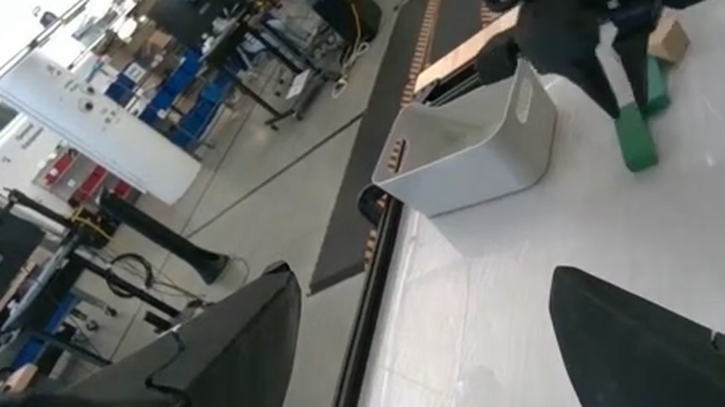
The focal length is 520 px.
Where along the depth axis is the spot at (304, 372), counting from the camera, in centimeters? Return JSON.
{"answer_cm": 226}
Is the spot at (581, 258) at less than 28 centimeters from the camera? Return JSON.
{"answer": false}
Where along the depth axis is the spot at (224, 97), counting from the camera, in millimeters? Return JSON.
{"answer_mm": 5786}
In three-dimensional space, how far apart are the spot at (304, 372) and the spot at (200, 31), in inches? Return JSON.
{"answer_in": 114}
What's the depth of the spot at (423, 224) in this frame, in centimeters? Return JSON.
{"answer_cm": 64}
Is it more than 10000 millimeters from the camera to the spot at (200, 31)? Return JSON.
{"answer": false}
